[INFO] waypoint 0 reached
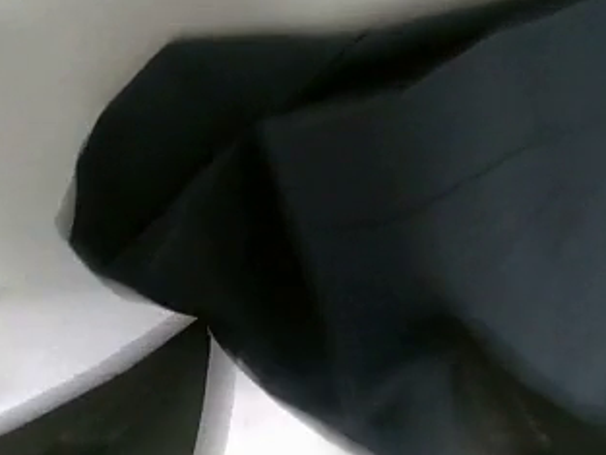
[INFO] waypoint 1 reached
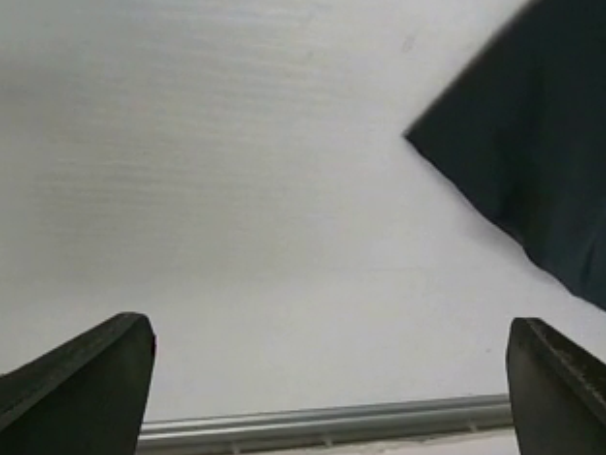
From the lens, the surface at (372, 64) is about 11.6 inches away.
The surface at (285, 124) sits 11.8 inches from the camera.
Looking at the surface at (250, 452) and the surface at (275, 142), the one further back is the surface at (250, 452).
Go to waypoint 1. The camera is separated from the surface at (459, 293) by 14.9 inches.
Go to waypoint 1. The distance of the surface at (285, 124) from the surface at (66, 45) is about 3.3 inches.
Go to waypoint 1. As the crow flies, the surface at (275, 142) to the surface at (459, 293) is 5.3 inches.
